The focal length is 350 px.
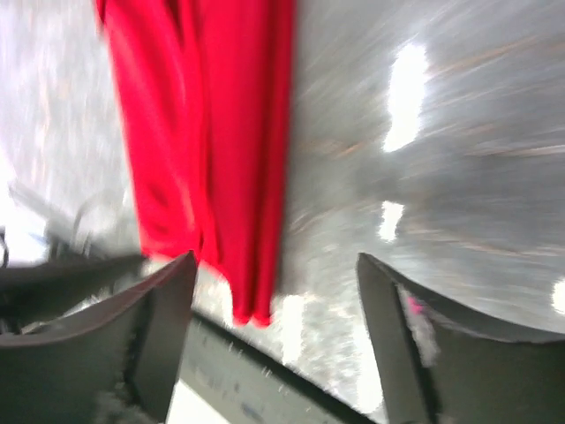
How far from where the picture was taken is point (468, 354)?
6.4 cm

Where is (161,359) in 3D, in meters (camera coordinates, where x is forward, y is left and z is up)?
(0.108, 0.037, -0.046)

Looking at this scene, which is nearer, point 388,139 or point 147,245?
point 388,139

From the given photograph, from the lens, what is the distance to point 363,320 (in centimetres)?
19.1

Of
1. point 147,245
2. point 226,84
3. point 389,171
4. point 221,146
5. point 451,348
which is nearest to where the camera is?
point 451,348

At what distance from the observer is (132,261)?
200mm

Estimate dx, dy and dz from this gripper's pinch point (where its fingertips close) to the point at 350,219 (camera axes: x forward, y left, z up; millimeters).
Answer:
(25, -37, 17)

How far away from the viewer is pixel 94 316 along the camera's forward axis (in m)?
0.082

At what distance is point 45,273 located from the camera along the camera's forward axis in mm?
173

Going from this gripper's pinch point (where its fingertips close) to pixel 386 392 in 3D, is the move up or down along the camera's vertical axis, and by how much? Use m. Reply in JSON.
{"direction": "down", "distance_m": 0.038}

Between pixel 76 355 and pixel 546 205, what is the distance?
145mm

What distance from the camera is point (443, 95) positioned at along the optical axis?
0.128 meters

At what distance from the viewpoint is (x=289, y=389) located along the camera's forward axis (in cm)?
26.4

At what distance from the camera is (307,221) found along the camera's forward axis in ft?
0.633

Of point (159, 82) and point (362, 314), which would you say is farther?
point (159, 82)

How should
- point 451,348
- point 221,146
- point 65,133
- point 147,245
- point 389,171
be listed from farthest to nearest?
point 65,133
point 147,245
point 221,146
point 389,171
point 451,348

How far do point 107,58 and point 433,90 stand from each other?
24.9 centimetres

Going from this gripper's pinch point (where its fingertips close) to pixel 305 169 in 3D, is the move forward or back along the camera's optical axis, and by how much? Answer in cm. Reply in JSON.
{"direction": "forward", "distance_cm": 3.2}

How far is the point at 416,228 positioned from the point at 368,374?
10.3 cm

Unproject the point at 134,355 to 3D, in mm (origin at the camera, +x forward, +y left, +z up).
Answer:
(88, 38, -37)

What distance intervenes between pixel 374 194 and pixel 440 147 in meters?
0.036

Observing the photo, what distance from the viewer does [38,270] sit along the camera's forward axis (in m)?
0.174

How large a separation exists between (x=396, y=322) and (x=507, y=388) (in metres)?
0.045

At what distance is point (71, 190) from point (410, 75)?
1.398 feet

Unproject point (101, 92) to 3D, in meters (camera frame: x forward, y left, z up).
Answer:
(0.292, 0.153, 0.103)

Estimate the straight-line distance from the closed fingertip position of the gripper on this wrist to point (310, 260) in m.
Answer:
0.056
